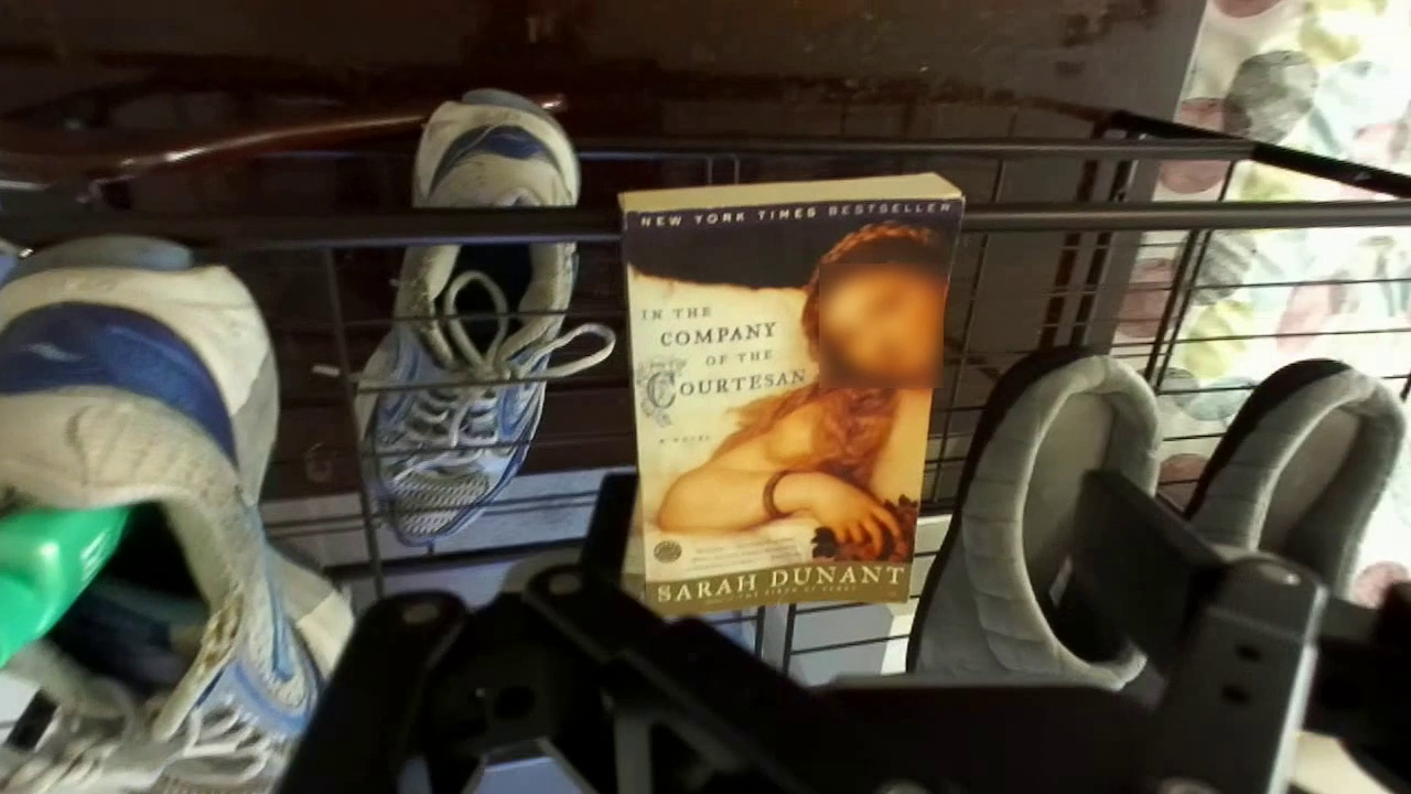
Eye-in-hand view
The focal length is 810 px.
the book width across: 13.2cm
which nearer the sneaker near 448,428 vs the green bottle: the green bottle
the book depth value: 31.6cm
